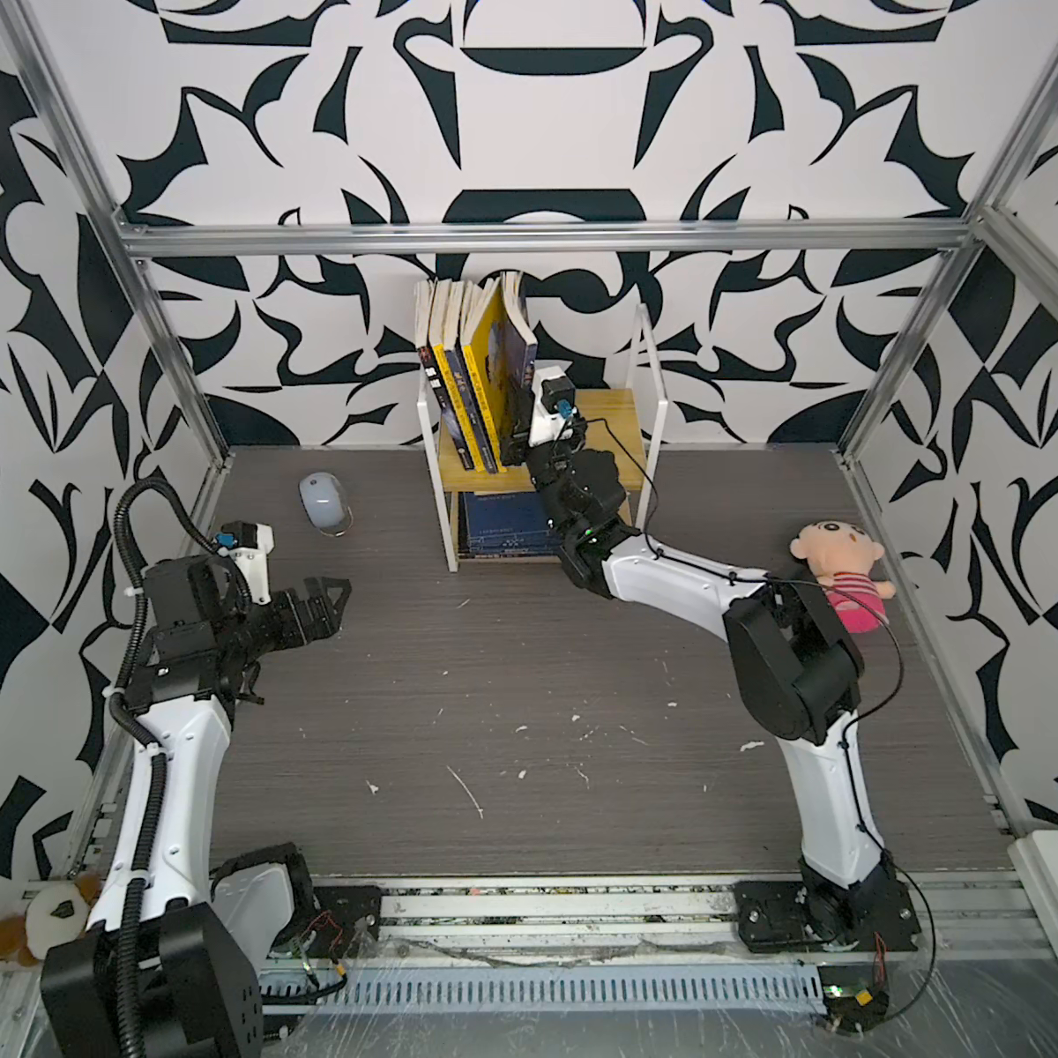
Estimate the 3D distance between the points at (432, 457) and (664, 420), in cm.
29.3
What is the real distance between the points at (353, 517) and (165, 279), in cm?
46.1
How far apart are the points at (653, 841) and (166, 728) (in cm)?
58.1
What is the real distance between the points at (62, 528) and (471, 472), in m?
0.532
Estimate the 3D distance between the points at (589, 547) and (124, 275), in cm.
79.5
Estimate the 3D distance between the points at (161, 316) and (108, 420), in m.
0.202
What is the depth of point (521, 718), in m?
0.917
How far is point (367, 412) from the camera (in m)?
1.229
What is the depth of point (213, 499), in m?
1.218
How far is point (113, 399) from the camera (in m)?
0.974
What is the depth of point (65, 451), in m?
0.865
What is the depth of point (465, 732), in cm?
90.7
